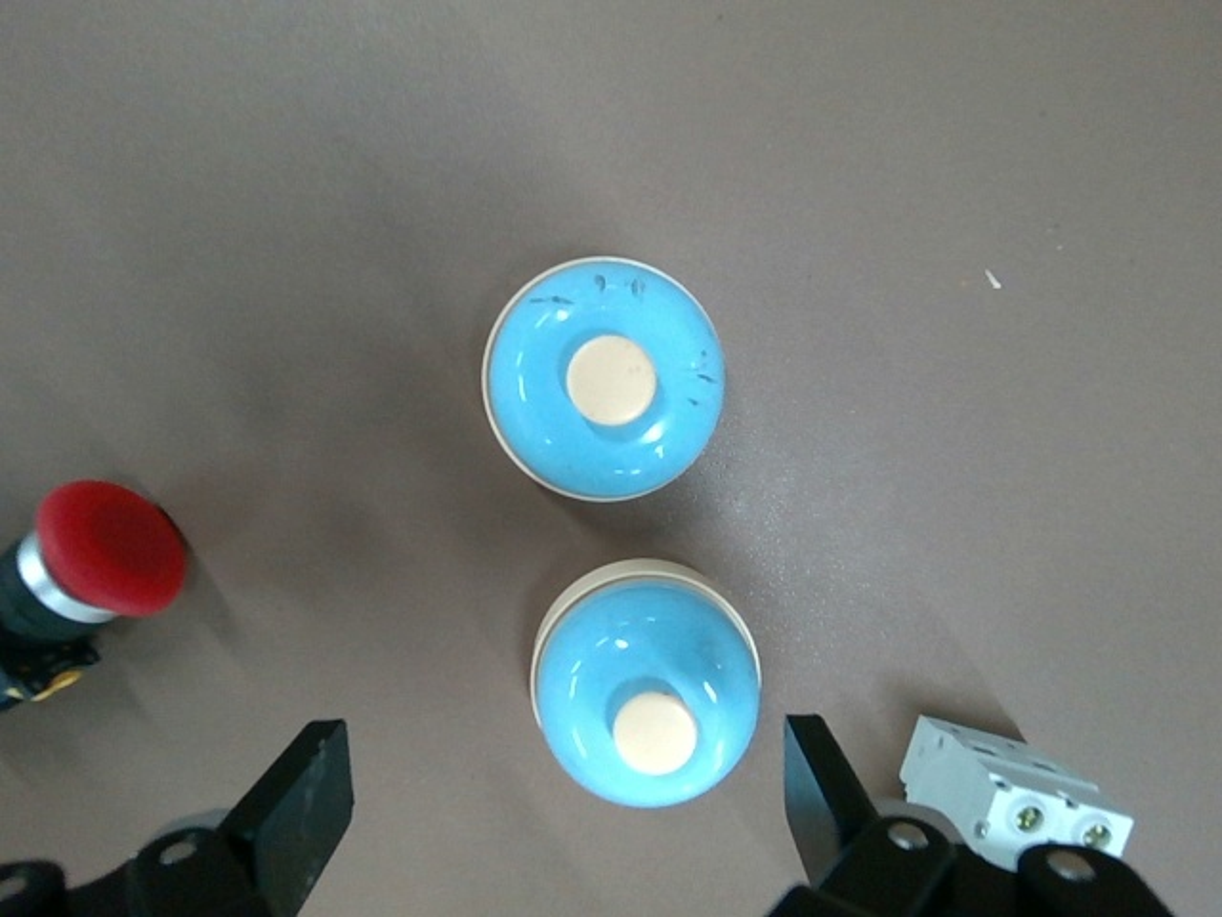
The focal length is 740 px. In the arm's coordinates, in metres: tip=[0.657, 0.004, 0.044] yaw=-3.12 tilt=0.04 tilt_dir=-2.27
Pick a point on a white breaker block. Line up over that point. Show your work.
White breaker block: pixel (1012, 801)
Where the gripper would land: (569, 698)
Gap right in the picture ≈ 0.107 m
Gap up in the picture ≈ -0.024 m
Picture right, in the arm's axes = (cos(yaw), sin(yaw)) = (cos(-3.12), sin(-3.12)) = (-1.000, -0.022)
Picture up, in the arm's axes = (-sin(yaw), cos(yaw)) = (0.022, -1.000)
Move = gap right * picture right + gap up * picture up = 0.107 * (-1.000, -0.022) + (-0.024) * (0.022, -1.000) = (-0.108, 0.022) m
Target = tip + move = (0.657, 0.004) + (-0.108, 0.022) = (0.549, 0.026) m
Length of the move = sqrt((-0.108)^2 + 0.022^2) = 0.110 m
Lined up already (within 0.02 m)? 0.110 >= 0.02, so no
